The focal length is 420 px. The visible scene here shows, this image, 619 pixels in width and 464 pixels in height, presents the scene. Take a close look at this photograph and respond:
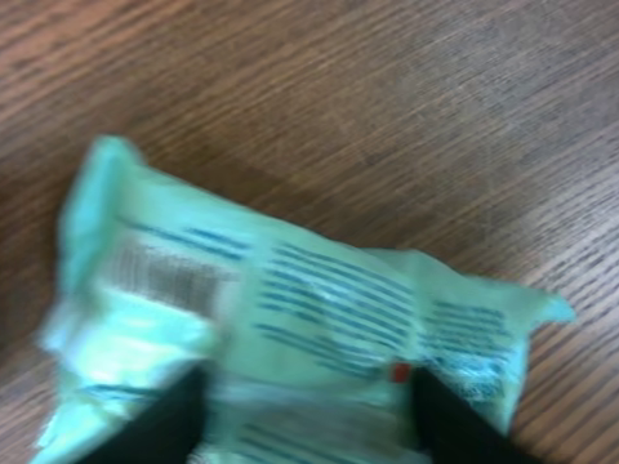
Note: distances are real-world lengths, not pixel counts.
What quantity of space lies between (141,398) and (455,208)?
98mm

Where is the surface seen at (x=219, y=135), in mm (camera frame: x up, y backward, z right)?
(25, -110, -23)

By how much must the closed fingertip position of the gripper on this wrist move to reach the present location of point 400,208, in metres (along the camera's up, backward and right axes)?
(0.041, -0.027, 0.026)

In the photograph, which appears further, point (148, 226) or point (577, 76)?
point (577, 76)

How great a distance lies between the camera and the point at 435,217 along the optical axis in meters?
0.125

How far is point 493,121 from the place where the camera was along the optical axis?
123mm

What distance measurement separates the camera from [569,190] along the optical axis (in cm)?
13.2

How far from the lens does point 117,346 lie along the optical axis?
0.285ft

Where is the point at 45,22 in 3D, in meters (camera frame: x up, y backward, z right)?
(0.050, -0.099, -0.062)

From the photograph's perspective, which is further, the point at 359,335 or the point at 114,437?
the point at 359,335

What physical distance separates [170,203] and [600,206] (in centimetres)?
13.3

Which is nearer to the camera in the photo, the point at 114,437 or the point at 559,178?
the point at 114,437

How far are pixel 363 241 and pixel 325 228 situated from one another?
12 millimetres

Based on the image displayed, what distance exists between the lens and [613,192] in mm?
135

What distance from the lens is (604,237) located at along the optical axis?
0.137 meters

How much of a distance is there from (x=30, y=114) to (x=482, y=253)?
130 mm

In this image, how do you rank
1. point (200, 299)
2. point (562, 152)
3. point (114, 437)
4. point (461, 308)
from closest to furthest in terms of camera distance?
point (114, 437)
point (200, 299)
point (461, 308)
point (562, 152)

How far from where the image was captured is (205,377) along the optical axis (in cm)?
8.5

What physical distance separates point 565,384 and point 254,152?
13.3 centimetres

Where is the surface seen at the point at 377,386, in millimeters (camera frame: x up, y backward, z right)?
(-34, -93, 15)

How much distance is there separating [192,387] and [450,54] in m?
0.108

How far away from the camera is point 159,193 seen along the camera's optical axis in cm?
8.9

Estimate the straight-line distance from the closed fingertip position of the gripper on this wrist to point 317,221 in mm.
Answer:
44

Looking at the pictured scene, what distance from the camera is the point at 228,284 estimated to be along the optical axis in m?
0.087

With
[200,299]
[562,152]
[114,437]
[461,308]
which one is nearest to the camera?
[114,437]

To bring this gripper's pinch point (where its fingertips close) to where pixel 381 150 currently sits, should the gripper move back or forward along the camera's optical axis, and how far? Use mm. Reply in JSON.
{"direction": "forward", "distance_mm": 23}

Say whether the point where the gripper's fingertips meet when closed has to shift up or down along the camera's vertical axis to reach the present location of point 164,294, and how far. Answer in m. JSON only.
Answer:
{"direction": "up", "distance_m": 0.021}
